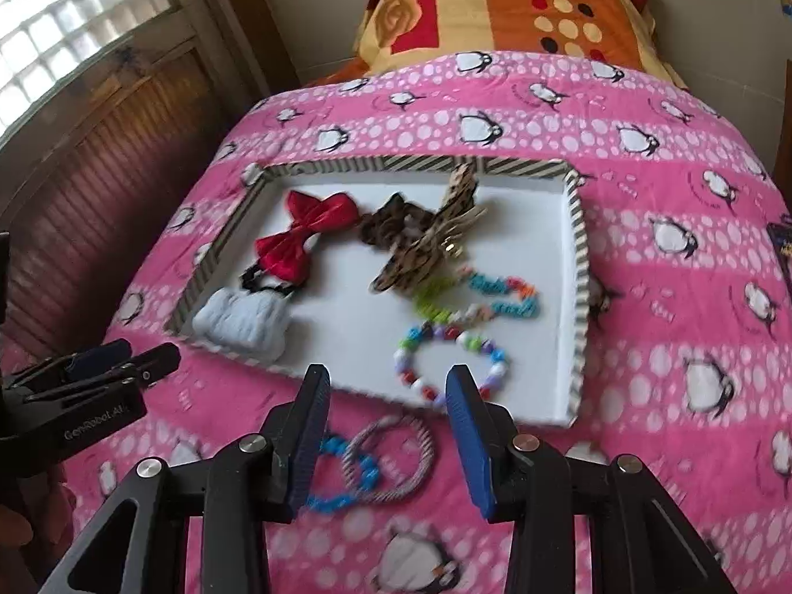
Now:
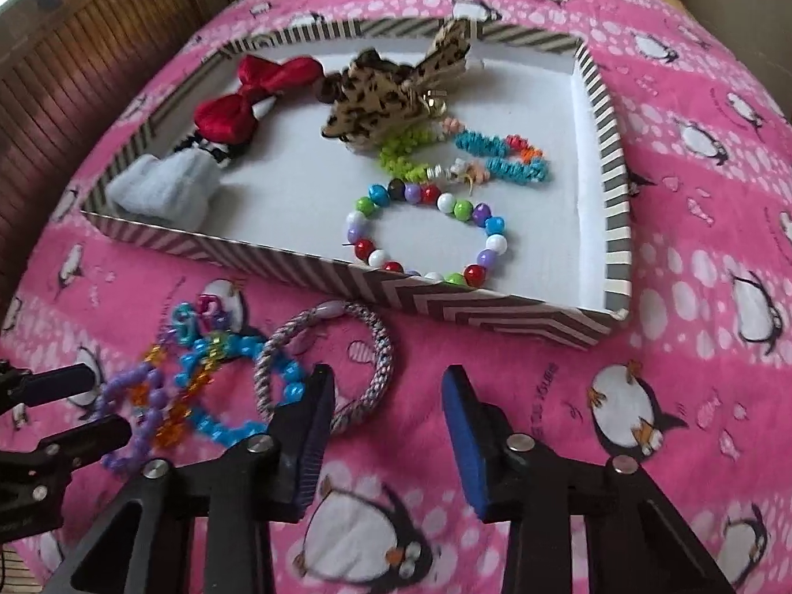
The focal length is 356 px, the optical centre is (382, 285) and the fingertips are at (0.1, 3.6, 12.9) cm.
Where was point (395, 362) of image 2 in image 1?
[434, 452]
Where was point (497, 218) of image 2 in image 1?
[499, 350]
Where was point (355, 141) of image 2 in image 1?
[395, 290]
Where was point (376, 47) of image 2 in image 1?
[401, 185]
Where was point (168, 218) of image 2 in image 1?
[256, 351]
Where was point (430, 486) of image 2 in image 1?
[459, 526]
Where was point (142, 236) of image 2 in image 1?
[229, 356]
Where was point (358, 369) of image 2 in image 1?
[410, 457]
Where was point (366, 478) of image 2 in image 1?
[418, 525]
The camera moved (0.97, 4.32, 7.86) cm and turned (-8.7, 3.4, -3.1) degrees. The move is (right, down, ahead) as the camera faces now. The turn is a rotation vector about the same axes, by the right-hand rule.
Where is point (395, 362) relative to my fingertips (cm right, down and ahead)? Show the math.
In image 1: (434, 452)
Lens distortion: too large to triangulate
Depth ≈ 14.2 cm
Right of the camera = (x − centre x) × depth ÷ focal length = (395 − 382) × 14.2 ÷ 356 = 0.5 cm
Down from the camera = (y − centre y) × depth ÷ focal length = (362 − 285) × 14.2 ÷ 356 = 3.1 cm
Offset = (right, down, depth) − fingertips = (0.5, 3.1, 14.2) − (0.1, 3.6, 12.9) = (0.4, -0.5, 1.3) cm
Between the fingers? maybe
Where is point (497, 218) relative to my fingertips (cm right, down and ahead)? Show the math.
In image 1: (499, 350)
Lens distortion: too large to triangulate
Depth ≈ 15.3 cm
Right of the camera ≈ 5.2 cm
Down from the camera ≈ -3.0 cm
Offset = (right, down, depth) − fingertips = (5.2, -3.0, 15.3) − (0.1, 3.6, 12.9) = (5.1, -6.6, 2.4) cm
Between the fingers? no
